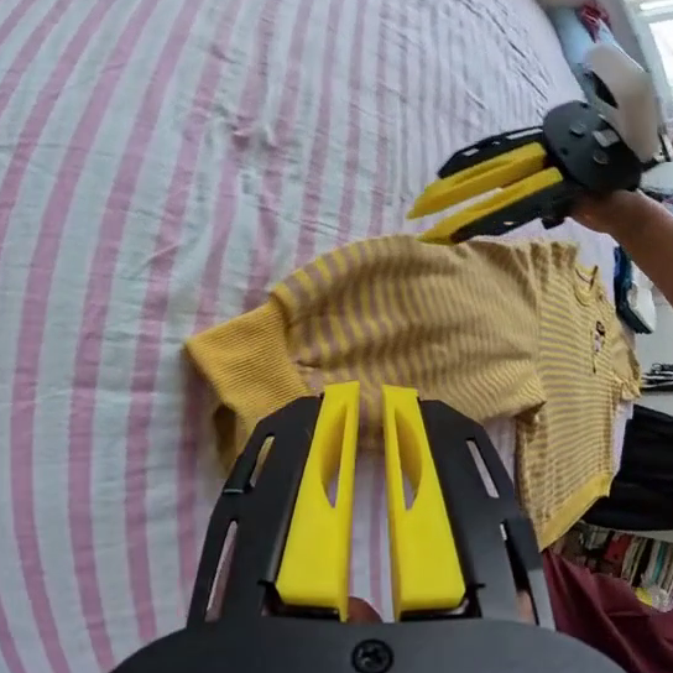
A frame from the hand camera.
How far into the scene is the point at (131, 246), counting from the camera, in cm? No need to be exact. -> It's about 15cm away.
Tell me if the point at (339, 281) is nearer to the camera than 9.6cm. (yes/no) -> no
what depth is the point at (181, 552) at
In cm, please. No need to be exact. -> Roughly 15cm.
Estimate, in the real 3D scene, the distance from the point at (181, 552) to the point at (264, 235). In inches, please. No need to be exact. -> They're about 7in apart.
